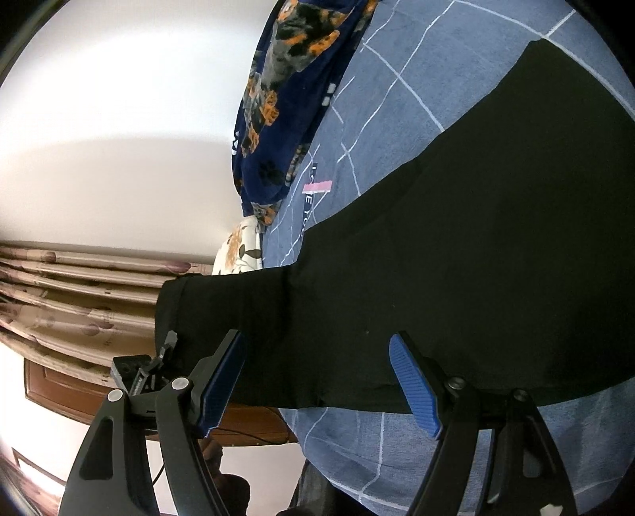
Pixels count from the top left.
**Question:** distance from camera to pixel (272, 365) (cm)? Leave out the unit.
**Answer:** 27.0

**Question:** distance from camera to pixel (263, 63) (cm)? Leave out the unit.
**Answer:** 36.7

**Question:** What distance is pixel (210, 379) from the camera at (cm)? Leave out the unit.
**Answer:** 7.4

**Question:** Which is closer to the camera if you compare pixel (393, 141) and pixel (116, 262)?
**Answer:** pixel (393, 141)

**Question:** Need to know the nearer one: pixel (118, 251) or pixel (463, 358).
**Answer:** pixel (463, 358)

